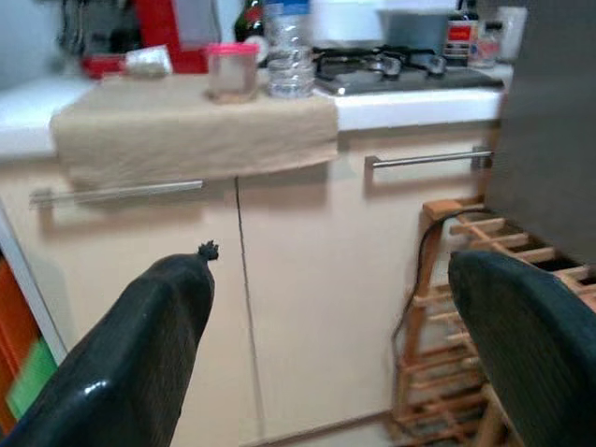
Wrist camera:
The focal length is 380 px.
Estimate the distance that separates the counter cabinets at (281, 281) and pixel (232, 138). ~25.5 cm
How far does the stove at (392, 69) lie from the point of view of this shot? ~60.8 cm
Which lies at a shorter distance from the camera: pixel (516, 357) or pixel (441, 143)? pixel (516, 357)
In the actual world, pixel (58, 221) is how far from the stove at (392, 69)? ~53.4 cm
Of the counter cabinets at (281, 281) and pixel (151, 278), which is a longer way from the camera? the counter cabinets at (281, 281)
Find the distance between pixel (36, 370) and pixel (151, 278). ~63.6 cm
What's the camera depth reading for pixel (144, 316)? ~6.7 cm
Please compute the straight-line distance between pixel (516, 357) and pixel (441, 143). ~52.4 cm
